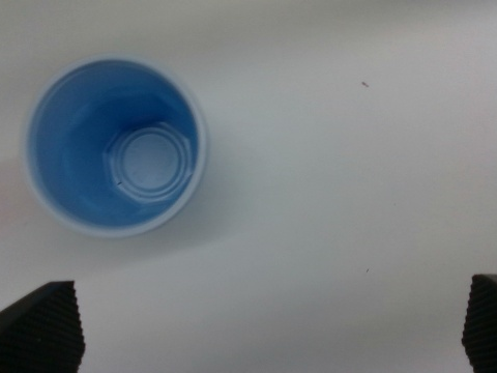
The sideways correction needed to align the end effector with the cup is 82 millimeters left.
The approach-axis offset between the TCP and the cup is 144 millimeters.
